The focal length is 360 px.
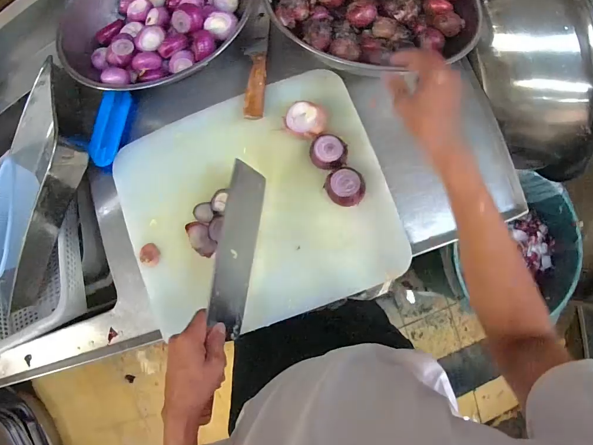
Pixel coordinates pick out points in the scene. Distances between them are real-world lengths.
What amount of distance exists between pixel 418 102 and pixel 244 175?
0.228 meters

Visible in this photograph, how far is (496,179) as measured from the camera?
54.1 cm

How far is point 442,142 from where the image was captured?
341 mm

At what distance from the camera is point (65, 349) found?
1.799ft

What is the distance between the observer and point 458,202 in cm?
34.9

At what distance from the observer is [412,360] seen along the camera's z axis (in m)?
0.443

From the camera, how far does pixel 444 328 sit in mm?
1425

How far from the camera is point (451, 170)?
0.345 metres

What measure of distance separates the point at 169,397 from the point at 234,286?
0.543ft

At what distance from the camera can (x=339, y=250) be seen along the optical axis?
19.91 inches

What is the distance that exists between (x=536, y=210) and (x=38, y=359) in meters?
1.388

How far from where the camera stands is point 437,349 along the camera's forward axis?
4.517 feet

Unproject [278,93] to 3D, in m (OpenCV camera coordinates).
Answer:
(-0.028, -0.196, 0.526)

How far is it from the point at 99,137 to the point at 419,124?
0.474 m

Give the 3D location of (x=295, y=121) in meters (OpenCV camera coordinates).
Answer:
(-0.002, -0.143, 0.501)

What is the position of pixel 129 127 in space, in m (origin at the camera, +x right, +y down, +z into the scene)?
(-0.274, -0.160, 0.536)
